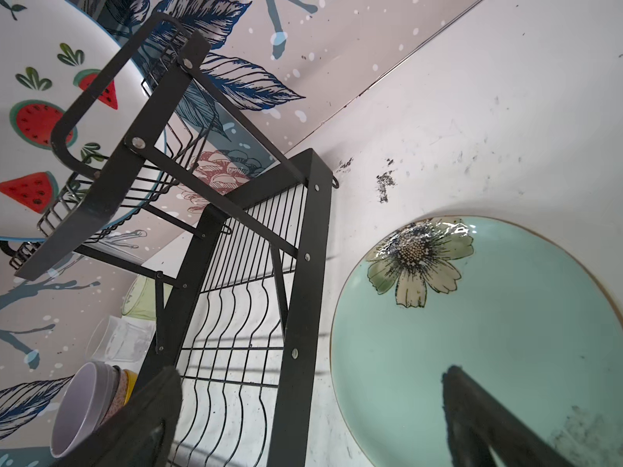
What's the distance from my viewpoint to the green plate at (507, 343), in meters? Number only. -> 0.195
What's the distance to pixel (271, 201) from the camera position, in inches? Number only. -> 18.7
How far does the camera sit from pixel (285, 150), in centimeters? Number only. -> 60.0
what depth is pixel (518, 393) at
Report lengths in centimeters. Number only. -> 17.9
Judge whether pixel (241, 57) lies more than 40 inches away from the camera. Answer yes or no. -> no
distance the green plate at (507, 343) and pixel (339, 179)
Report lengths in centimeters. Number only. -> 28.3
